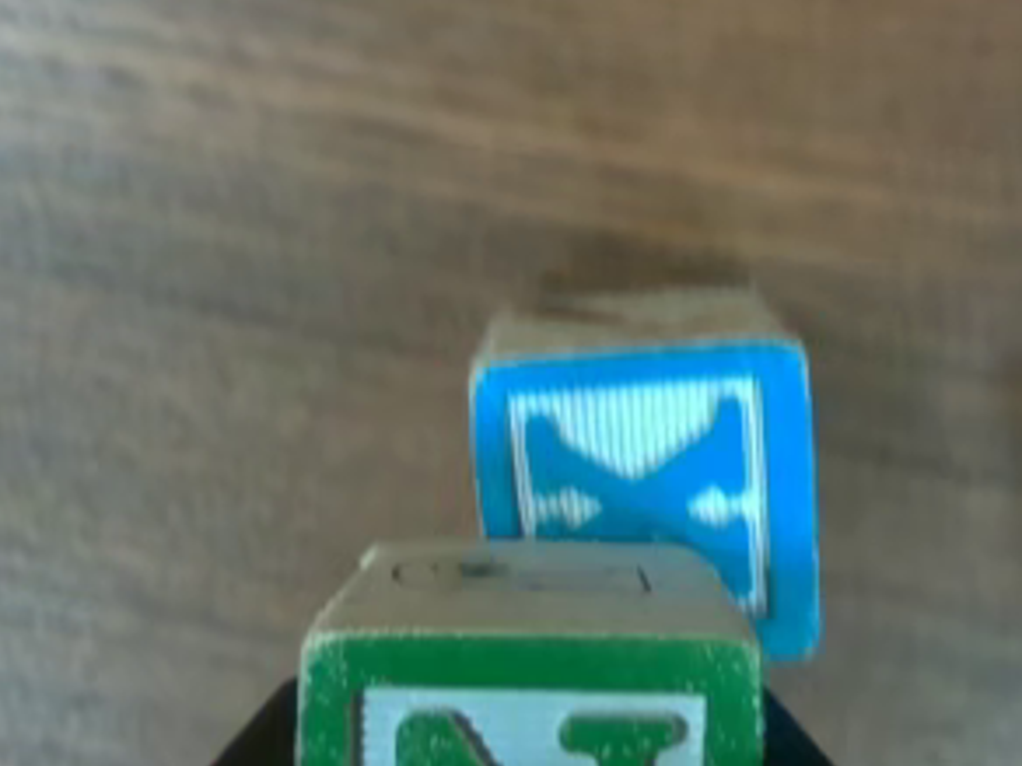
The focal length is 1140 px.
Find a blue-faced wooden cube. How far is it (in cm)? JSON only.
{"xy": [635, 389], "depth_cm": 9.9}
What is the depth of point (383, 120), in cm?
12.6
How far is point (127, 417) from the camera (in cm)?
13.4
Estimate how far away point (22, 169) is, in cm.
13.0
